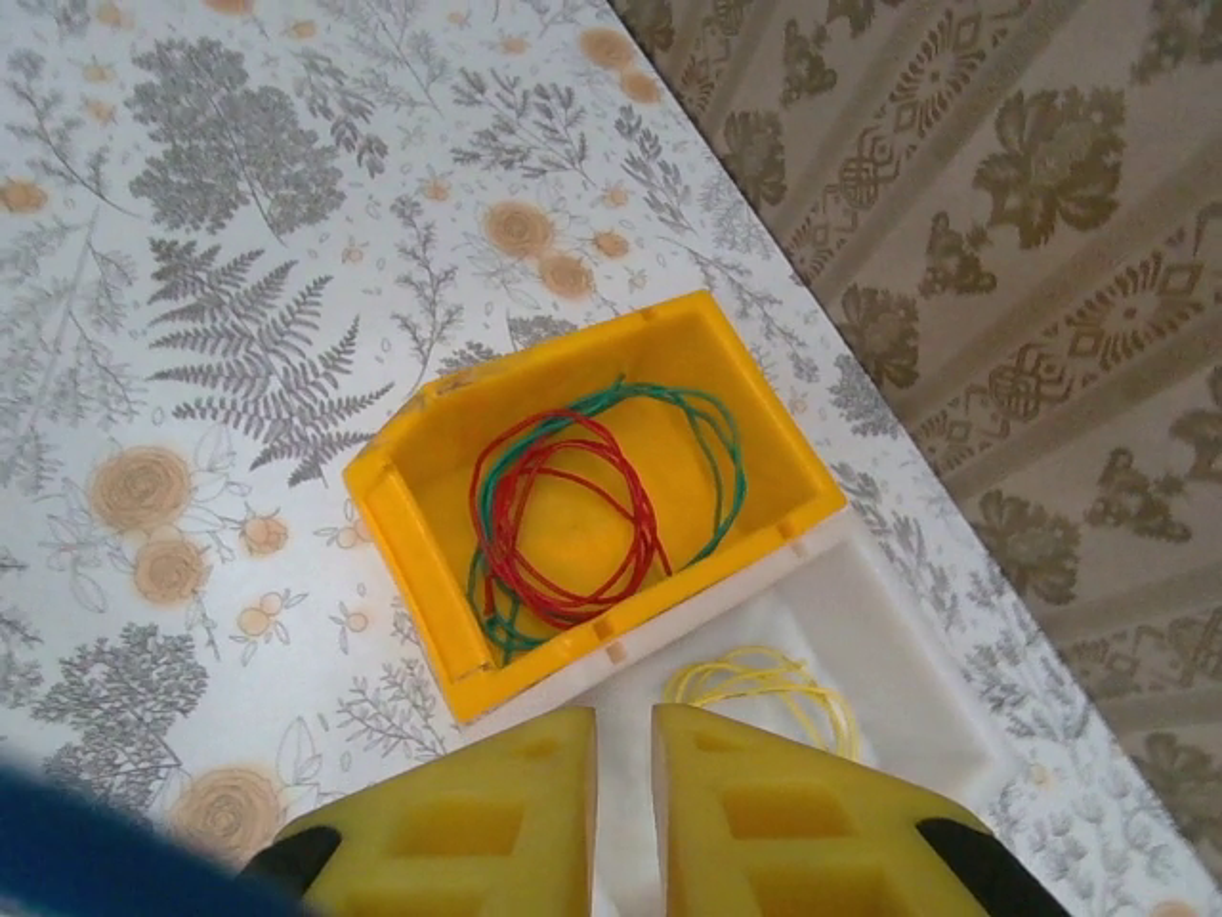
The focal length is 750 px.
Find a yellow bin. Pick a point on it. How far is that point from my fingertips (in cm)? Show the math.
Where the fingertips would meet: at (626, 742), depth ≈ 9.3 cm
Yellow bin: at (409, 478), depth ≈ 33.7 cm
Forward = object depth − fingertip depth = 33.7 − 9.3 = 24.4 cm
Right of the fingertips ≈ -9.5 cm
Down from the fingertips ≈ -2.6 cm
Straight-line distance = √(forward² + right² + down²) = √(24.4² + (-9.5)² + (-2.6)²) = 26.3 cm
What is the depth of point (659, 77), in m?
0.522
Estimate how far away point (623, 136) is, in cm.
48.9
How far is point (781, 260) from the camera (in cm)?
47.6
